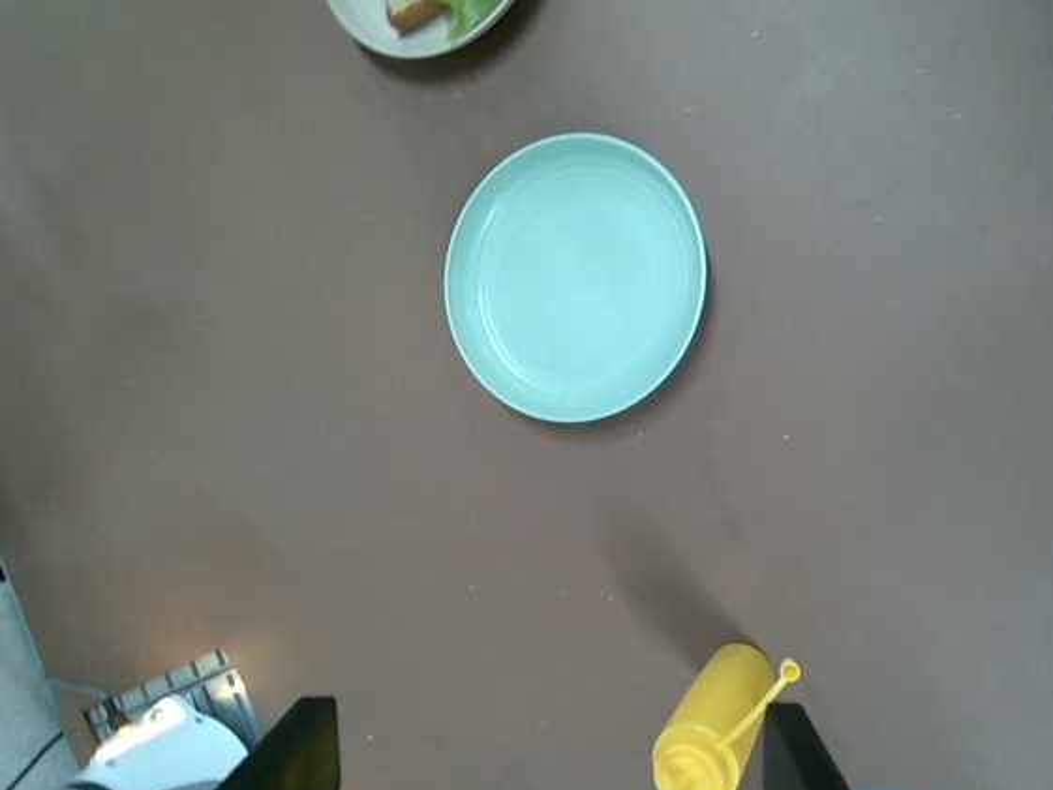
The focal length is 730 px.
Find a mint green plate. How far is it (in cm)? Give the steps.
Location: (577, 276)
Opposite edges: (575, 134), (575, 423)
Span in pixels = 423 − 134 = 289 px
True span ≈ 19.9 cm
Depth = focal length × true span ÷ span in pixels = 730 × 19.9 ÷ 289 = 50.3 cm
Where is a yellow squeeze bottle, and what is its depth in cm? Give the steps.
Location: (712, 753)
Opposite edges: (675, 707), (751, 749)
Span in pixels = √((751 − 675)² + (749 − 707)²) = 87 px
True span ≈ 4.7 cm
Depth = focal length × true span ÷ span in pixels = 730 × 4.7 ÷ 87 = 39.4 cm
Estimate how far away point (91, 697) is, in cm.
76.5
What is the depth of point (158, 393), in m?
0.689
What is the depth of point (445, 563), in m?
0.594
